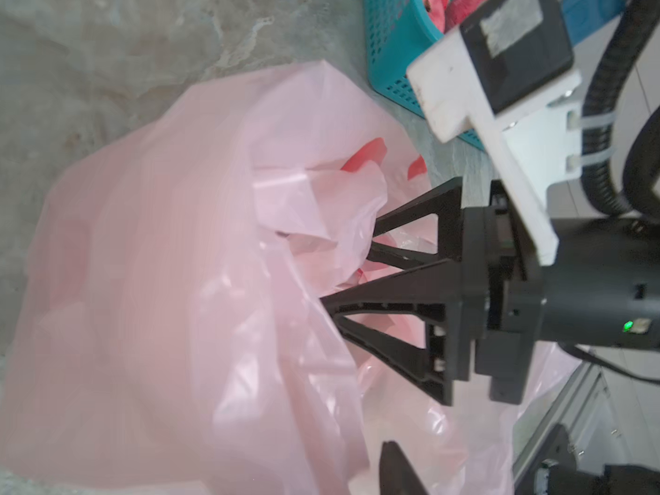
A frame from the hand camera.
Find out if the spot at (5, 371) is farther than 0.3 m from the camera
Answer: No
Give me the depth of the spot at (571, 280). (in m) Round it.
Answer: Depth: 0.12 m.
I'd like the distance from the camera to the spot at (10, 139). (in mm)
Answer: Roughly 193 mm.
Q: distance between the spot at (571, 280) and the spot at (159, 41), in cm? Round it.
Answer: Looks like 31 cm.
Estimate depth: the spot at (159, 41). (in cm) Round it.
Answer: Maybe 26 cm.
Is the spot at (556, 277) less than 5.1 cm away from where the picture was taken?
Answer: No
